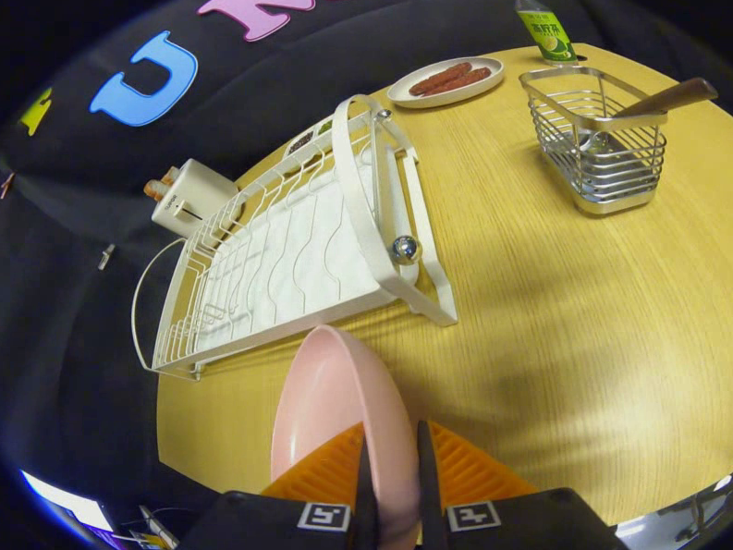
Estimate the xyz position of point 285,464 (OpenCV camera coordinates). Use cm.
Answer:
(-7.4, 17.5, 19.8)

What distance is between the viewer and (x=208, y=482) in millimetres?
287

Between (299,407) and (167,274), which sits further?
(167,274)

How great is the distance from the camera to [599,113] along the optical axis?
0.217 meters

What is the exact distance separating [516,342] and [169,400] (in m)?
0.615

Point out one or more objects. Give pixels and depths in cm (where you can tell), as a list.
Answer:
- green-labelled bottle (545,29)
- metal wire basket (598,142)
- pink plate (330,406)
- small white box (189,198): 47.3 cm
- spoon (658,101)
- wooden table (589,332): 14.1 cm

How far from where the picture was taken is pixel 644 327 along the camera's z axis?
0.119m

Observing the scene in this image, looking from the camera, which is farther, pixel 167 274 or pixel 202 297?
pixel 167 274

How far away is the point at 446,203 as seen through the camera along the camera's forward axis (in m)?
0.263

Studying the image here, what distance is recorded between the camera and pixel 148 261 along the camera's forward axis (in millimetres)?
932

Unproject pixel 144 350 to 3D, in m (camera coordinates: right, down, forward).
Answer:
(-0.792, 0.267, 0.819)

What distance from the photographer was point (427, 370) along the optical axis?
19.6cm

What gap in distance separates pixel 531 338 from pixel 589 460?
97 millimetres

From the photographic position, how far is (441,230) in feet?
0.822

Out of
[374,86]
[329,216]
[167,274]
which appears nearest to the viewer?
[329,216]

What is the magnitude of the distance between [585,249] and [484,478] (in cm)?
17.6

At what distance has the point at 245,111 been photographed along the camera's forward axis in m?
0.589

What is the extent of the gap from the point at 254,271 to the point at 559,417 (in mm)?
378
